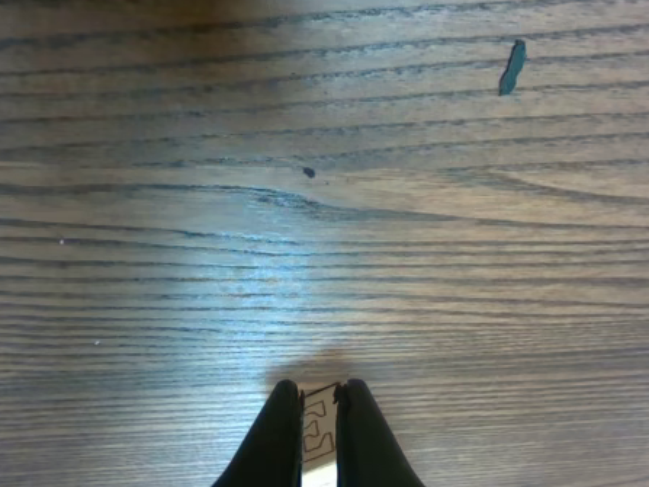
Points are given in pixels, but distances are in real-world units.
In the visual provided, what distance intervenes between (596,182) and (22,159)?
0.156m

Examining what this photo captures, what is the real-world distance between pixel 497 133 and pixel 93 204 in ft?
0.354

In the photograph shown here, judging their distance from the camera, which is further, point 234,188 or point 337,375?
point 337,375

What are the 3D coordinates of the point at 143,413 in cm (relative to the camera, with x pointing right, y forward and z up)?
(-6.4, 16.5, -6.0)

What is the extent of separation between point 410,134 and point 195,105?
0.179 ft

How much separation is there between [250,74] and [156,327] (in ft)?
0.271

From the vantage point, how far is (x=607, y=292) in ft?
0.545

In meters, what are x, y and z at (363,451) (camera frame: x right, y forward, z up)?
(0.006, 0.067, -0.029)

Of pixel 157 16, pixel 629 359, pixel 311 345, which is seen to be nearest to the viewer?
pixel 157 16

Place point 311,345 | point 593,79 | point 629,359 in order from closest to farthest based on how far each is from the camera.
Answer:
point 593,79 < point 311,345 < point 629,359

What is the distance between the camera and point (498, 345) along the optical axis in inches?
6.79

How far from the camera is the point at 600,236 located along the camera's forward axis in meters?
0.152

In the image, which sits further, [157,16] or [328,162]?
[328,162]

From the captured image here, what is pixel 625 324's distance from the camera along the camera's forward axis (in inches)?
6.96

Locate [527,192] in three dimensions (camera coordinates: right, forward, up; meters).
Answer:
(0.059, 0.138, 0.015)

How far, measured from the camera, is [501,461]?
0.709 ft

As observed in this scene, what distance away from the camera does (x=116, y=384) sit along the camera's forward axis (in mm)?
156

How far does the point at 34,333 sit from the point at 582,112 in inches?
6.67

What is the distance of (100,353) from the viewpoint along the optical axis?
0.485ft

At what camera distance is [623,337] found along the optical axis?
0.594 feet

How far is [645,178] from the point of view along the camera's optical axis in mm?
142

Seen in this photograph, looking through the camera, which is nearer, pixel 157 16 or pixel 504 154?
pixel 157 16
